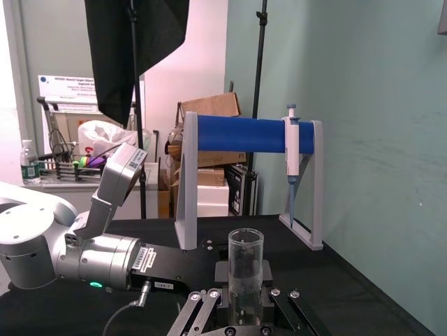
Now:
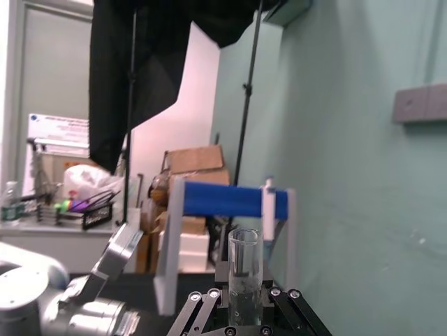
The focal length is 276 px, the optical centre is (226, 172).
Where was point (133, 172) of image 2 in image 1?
[147, 126]
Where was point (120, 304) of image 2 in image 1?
[133, 240]
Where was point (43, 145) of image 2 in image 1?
[54, 104]
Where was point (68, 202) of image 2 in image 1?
[86, 158]
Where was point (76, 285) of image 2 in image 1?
[82, 219]
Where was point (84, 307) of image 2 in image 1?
[96, 242]
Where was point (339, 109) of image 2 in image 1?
[368, 31]
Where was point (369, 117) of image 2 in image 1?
[406, 34]
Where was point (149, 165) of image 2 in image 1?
[163, 121]
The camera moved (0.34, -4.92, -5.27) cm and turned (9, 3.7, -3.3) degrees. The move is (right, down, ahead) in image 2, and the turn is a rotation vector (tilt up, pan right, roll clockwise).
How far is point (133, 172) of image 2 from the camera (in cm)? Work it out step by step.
Same point in image 1: (147, 126)
Lens distortion: small
With the camera's turn undone = (147, 126) rotated by (-9, -3.7, 3.3) degrees = (130, 164)
Shift in y = 164 − 172 = -8 px, too small to triangulate
Depth by eye ≈ 263.7 cm
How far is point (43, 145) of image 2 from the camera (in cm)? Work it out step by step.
Same point in image 1: (54, 104)
Lens distortion: small
With the camera's turn undone = (54, 104) rotated by (-9, -3.7, 3.3) degrees = (37, 136)
Shift in y = 136 − 145 = -9 px, too small to triangulate
Depth by eye ≈ 161.3 cm
